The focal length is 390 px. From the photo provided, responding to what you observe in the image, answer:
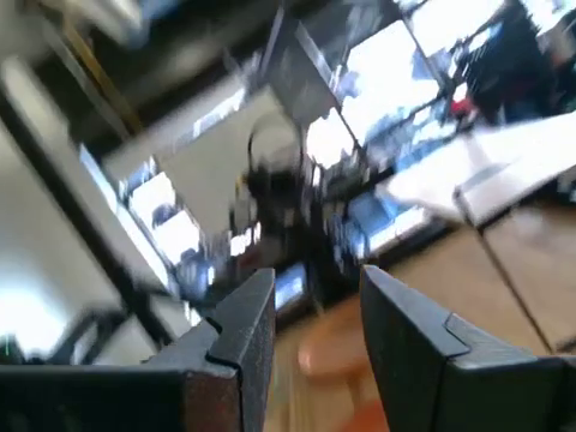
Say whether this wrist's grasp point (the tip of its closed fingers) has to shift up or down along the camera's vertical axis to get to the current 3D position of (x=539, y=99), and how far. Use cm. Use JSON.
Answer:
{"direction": "up", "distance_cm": 73.5}

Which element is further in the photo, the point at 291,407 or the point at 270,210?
the point at 270,210

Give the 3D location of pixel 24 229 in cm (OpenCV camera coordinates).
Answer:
(-157.2, 8.3, 228.3)

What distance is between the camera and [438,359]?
0.063m

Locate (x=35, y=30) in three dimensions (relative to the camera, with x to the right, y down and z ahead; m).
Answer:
(-1.539, -1.129, 2.328)

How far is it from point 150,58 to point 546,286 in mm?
2890

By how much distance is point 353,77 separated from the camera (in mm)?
2920

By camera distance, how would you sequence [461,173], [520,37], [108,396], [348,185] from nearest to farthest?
[108,396] < [461,173] < [348,185] < [520,37]

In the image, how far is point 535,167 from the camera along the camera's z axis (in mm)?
377

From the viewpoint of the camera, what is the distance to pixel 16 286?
2075 mm

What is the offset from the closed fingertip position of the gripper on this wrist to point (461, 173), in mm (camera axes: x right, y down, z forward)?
(219, -75, 407)

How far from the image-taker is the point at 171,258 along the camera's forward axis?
3012 mm

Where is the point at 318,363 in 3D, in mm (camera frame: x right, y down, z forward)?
(47, 226, 598)

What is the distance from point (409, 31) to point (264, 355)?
125.64 inches

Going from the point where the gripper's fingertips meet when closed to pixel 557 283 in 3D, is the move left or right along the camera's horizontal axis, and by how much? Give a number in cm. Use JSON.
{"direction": "right", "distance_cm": 30.1}

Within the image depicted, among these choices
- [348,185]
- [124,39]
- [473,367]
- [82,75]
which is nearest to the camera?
[473,367]

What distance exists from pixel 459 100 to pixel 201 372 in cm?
276.2

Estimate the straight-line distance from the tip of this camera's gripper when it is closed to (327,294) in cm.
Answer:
67.5

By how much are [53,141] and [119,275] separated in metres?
2.475

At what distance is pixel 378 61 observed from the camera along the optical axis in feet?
9.476

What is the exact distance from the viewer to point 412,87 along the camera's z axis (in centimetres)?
289.9

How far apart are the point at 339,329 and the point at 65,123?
2.804 metres

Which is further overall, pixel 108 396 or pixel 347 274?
pixel 347 274

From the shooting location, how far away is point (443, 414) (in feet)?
0.204

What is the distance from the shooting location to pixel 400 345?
0.252 ft

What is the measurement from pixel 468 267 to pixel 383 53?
104.10 inches

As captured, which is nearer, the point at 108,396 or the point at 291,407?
the point at 108,396
